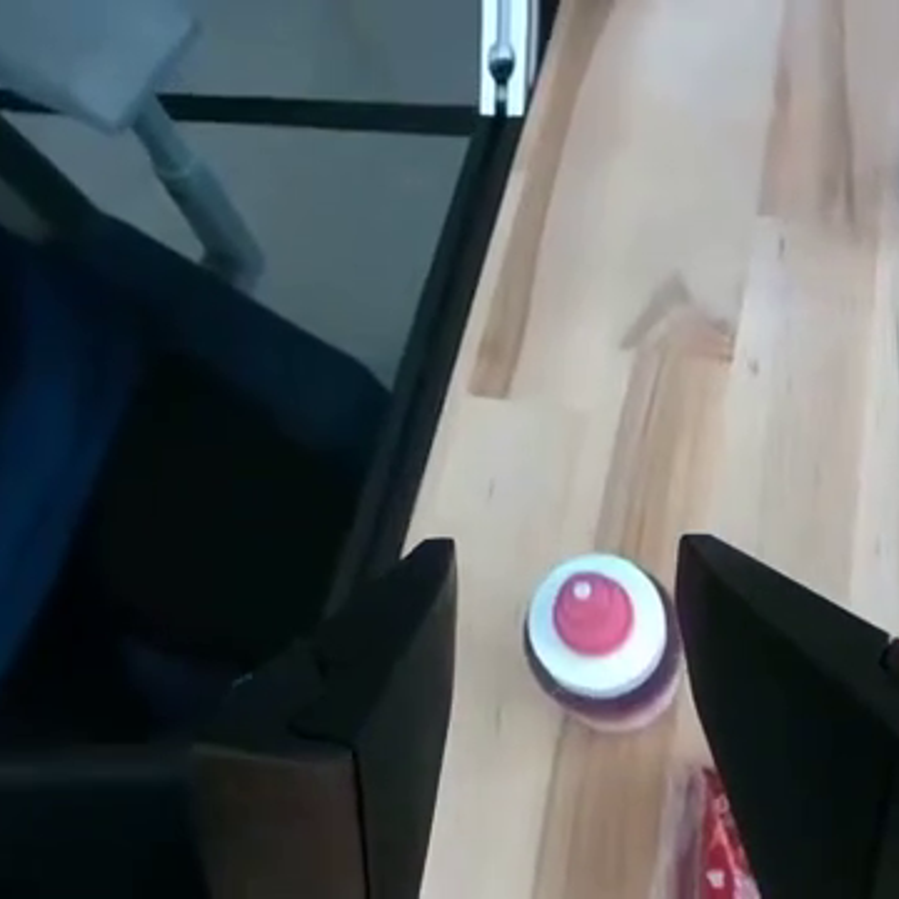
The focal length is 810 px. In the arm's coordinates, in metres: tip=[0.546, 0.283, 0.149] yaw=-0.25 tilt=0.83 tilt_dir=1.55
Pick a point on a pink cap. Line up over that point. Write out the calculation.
Pink cap: at (593, 613)
Where the gripper would land: (632, 654)
Error right in the picture ≈ -0.006 m
Error up in the picture ≈ 0.007 m
Picture right, in the arm's axes = (cos(yaw), sin(yaw)) = (cos(-0.25), sin(-0.25)) = (0.969, -0.247)
Picture up, in the arm's axes = (-sin(yaw), cos(yaw)) = (0.247, 0.969)
Move = error right × picture right + error up × picture up = -0.006 × (0.969, -0.247) + 0.007 × (0.247, 0.969) = (-0.004, 0.008) m
New position = tip + move = (0.546, 0.283) + (-0.004, 0.008) = (0.542, 0.291) m
Length of the move = √((-0.004)² + 0.008²) = 0.009 m
Lined up to begin with (within 0.02 m)? 0.009 < 0.02, so yes
